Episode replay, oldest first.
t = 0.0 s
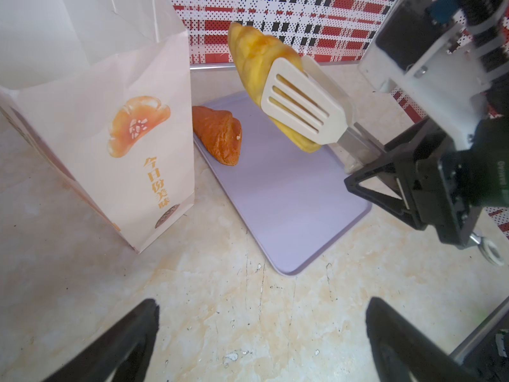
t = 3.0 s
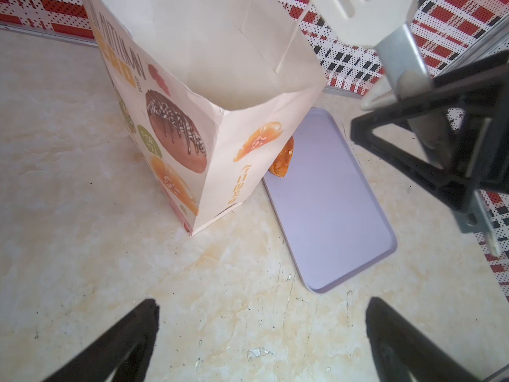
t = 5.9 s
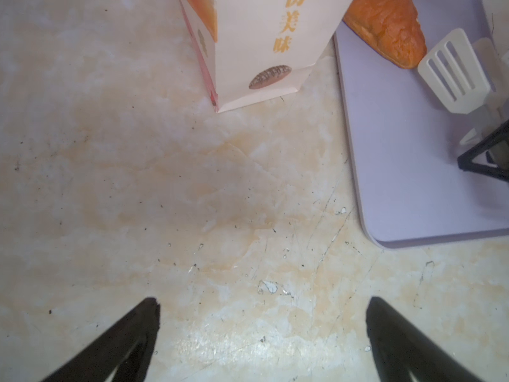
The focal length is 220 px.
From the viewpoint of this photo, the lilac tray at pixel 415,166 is 28.3 cm away.
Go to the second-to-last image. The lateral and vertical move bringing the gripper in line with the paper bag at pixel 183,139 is 6.2 cm left and 4.2 cm up.
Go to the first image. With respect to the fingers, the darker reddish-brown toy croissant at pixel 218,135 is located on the left.
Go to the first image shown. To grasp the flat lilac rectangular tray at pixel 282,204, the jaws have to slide right.
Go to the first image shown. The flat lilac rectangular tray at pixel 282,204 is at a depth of 41.5 cm.
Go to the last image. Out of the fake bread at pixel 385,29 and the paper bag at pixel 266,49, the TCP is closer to the paper bag.
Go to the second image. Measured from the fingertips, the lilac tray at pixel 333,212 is 40.6 cm away.
